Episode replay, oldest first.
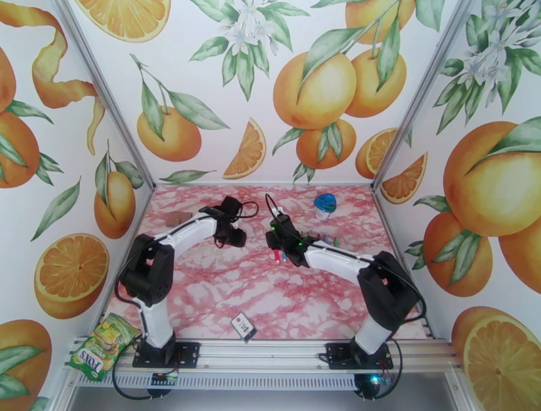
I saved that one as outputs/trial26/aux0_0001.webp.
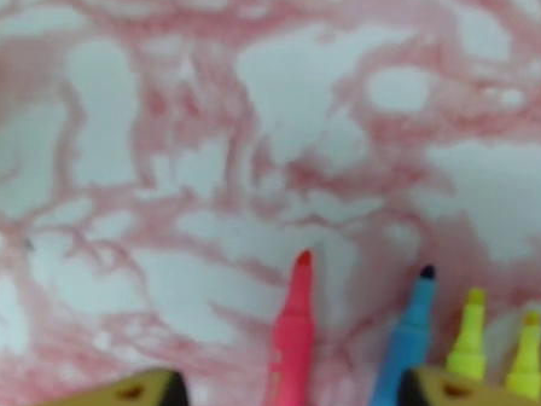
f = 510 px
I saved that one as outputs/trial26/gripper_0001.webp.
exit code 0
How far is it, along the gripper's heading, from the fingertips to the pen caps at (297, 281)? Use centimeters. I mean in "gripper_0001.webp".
8.8 centimeters

